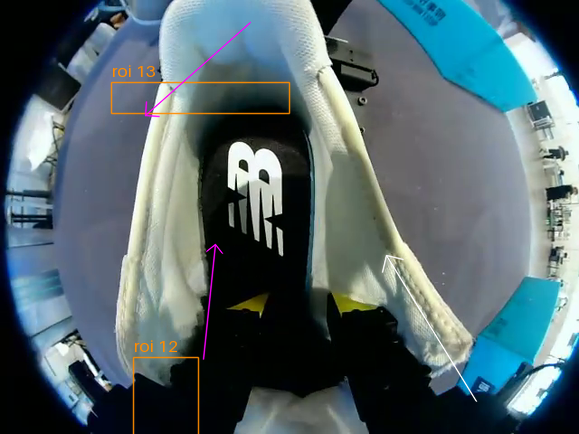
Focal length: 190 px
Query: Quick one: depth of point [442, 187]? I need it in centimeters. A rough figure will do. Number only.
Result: 15
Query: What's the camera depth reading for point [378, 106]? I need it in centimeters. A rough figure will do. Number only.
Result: 14
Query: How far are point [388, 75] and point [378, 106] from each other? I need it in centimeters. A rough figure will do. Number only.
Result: 6
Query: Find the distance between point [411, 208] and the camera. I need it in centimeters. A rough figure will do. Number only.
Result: 15
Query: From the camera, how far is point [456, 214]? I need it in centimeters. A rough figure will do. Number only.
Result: 15
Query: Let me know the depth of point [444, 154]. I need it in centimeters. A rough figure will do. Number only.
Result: 15
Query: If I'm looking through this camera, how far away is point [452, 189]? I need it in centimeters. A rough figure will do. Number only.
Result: 15
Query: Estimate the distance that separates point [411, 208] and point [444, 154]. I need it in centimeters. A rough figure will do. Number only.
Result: 8
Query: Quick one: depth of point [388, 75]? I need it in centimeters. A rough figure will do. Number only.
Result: 15
